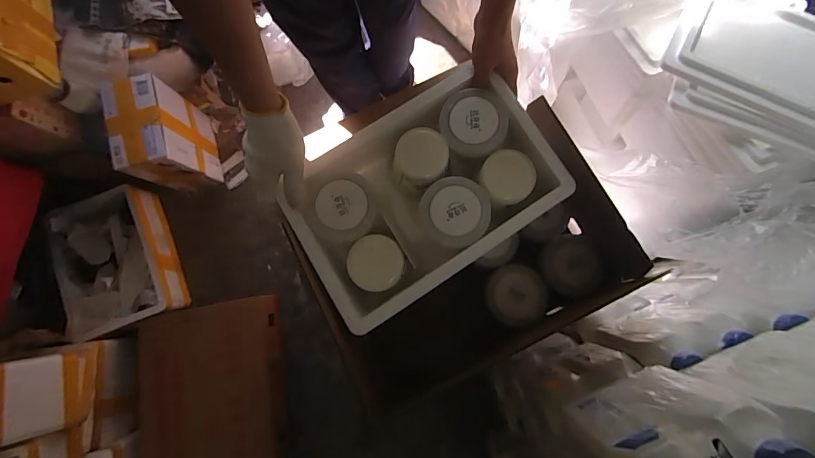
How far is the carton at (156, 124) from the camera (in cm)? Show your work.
Edges: (107, 134), (215, 134)
Actual size ≈ 27.3 cm
Size in the image = 215 - 107 = 108 px
Focal length ≈ 410 px
Depth = focal length * actual size / size in the image = 410 * 27.3 / 108 = 103.6 cm
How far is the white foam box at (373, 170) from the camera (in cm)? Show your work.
Edges: (313, 266), (531, 119)
Actual size ≈ 37.6 cm
Size in the image = sqrt((531 - 313)^2 + (266 - 119)^2) = 263 px
Depth = focal length * actual size / size in the image = 410 * 37.6 / 263 = 58.6 cm
